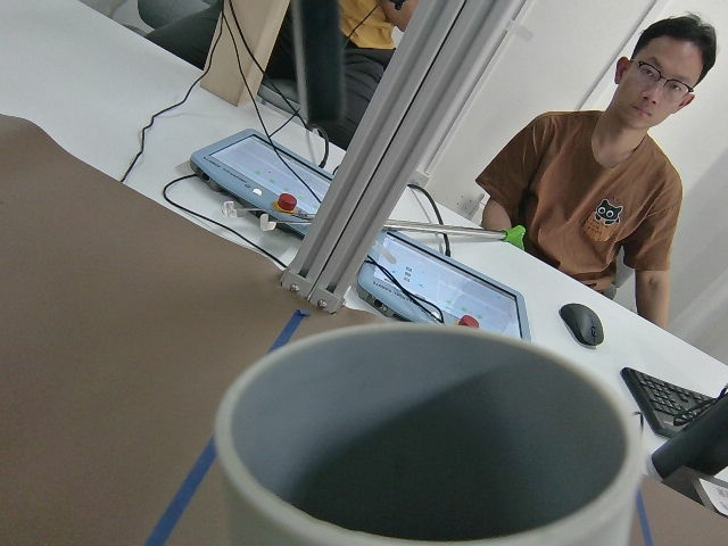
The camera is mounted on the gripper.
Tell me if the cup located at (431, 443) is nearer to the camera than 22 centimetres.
yes
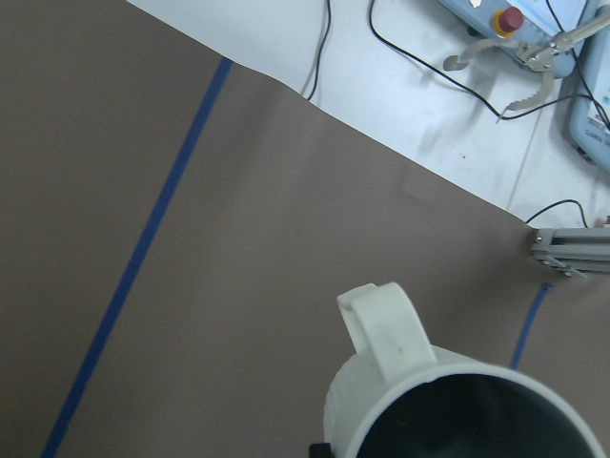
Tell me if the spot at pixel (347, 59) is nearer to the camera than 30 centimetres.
no
